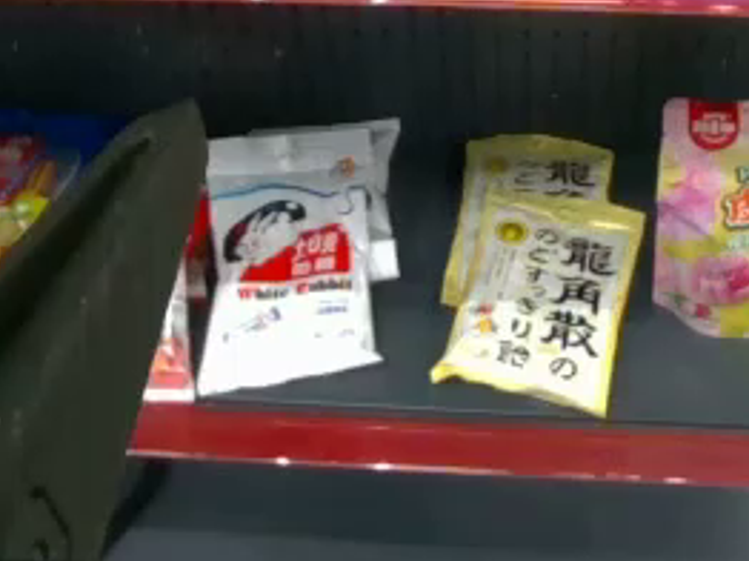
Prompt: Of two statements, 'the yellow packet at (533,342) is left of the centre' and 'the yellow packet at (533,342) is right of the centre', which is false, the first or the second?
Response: the first

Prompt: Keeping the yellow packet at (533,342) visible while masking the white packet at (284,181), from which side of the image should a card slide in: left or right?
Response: left

